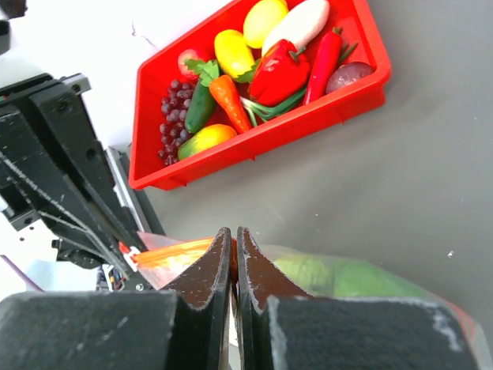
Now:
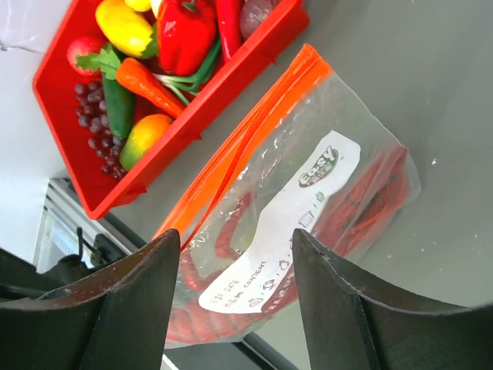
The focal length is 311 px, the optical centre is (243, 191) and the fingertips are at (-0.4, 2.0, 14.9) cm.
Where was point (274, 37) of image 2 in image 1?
[350, 101]
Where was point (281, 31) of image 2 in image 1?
[358, 99]
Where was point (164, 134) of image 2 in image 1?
[225, 142]
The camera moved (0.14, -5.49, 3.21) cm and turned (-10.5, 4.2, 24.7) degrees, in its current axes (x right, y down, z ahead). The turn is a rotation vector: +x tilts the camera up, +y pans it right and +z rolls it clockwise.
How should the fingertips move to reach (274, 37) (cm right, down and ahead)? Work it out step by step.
Match in image 1: (350, 101)
Lens distortion: small
Corrected for the turn = (350, 101) rotated by (10.5, -4.2, -24.7) degrees = (271, 4)
Parallax in y = 4 - 37 = -33 px
Pixels from centre = 4 - 191 = -187 px
Depth = (focal length * move down - pixels from centre * move ahead) / parallax = (311 * (-5.49) - (-187) * 3.21) / (-33) = (-1707.39 - (-600.27)) / (-33) = -1107.12 / (-33) = 33.5 cm
Right of the camera ~ 3.4 cm
Down from the camera ~ -16.8 cm
From the fingertips = (right, down, depth) - fingertips = (3.4, -16.8, 33.5) - (-0.4, 2.0, 14.9) = (3.8, -18.8, 18.6) cm
Between the fingers? no
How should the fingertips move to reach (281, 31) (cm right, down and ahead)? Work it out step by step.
Match in image 1: (358, 99)
Lens distortion: small
Corrected for the turn = (358, 99) rotated by (10.5, -4.2, -24.7) degrees = (278, -2)
Parallax in y = -2 - 31 = -33 px
Pixels from centre = -2 - 191 = -193 px
Depth = (focal length * move down - pixels from centre * move ahead) / parallax = (311 * (-5.49) - (-193) * 3.21) / (-33) = (-1707.39 - (-619.53)) / (-33) = -1087.86 / (-33) = 33.0 cm
Right of the camera ~ 4.1 cm
Down from the camera ~ -17.2 cm
From the fingertips = (right, down, depth) - fingertips = (4.1, -17.2, 33.0) - (-0.4, 2.0, 14.9) = (4.5, -19.2, 18.1) cm
Between the fingers? no
